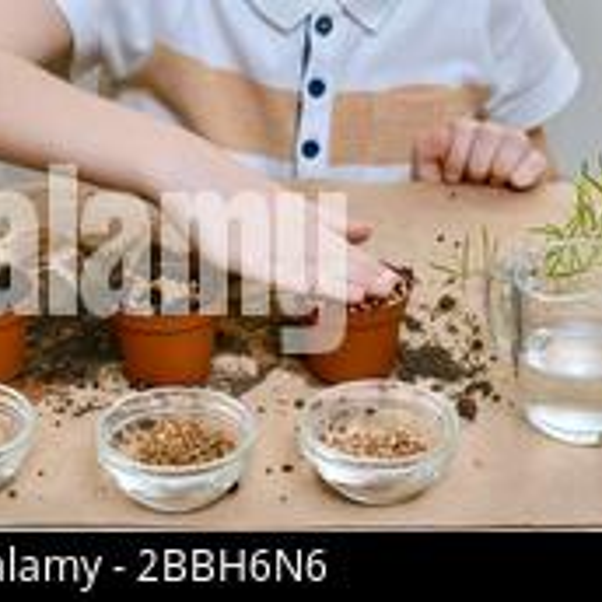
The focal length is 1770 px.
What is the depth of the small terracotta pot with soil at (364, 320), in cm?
108.4
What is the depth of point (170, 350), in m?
1.082
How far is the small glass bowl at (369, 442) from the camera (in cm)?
101.6
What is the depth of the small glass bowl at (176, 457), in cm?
99.0
